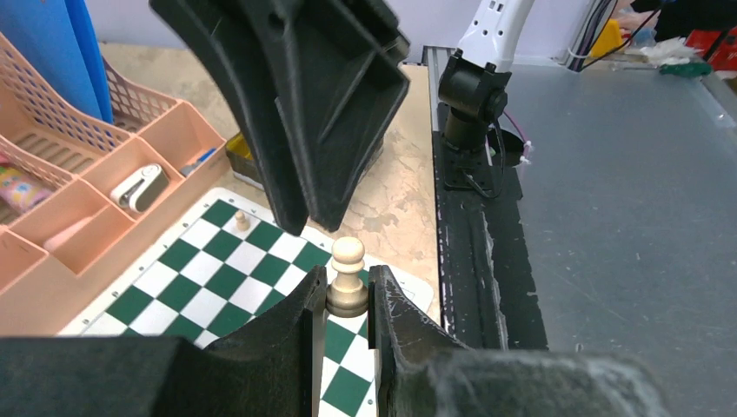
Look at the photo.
Q: Report the point-to-point distance between the pale tan pawn at (348, 278) and the board at (209, 287). In meters, please. No need to be exact.
A: 0.36
Q: how far is the surface at (215, 254) from the surface at (300, 125) in real life
In meters, please. No need to be exact.
A: 0.36
Q: Guess how far the surface at (300, 125) is from the lens. In meters, please. No need to be exact.
A: 0.15
Q: Looking at this photo, is the board at (209, 287) farther from the camera than the surface at (116, 24)? (yes/no)
A: No
